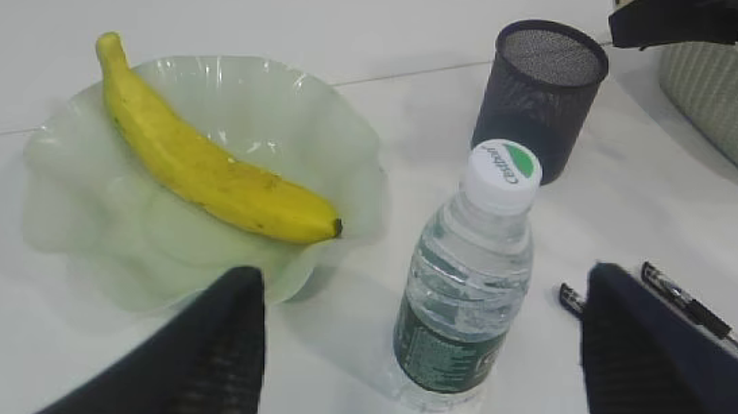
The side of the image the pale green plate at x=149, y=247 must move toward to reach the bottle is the right.
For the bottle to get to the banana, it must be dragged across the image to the left.
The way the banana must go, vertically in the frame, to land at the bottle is down.
